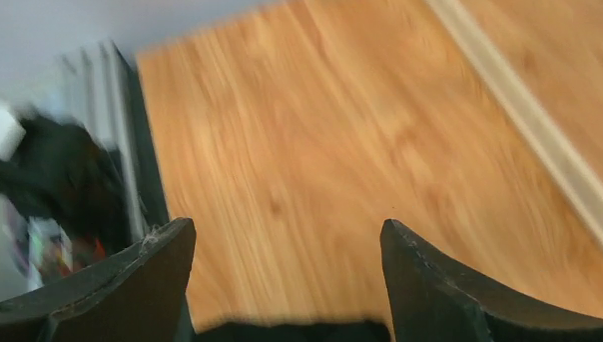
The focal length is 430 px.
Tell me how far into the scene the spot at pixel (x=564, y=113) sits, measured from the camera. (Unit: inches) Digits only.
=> 18.2
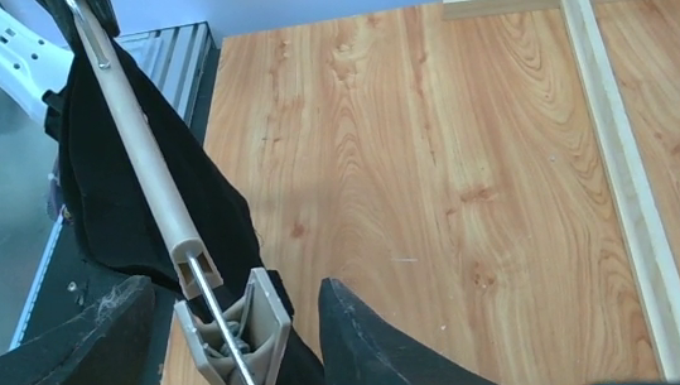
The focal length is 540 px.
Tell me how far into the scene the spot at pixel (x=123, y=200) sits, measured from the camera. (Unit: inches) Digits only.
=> 9.4
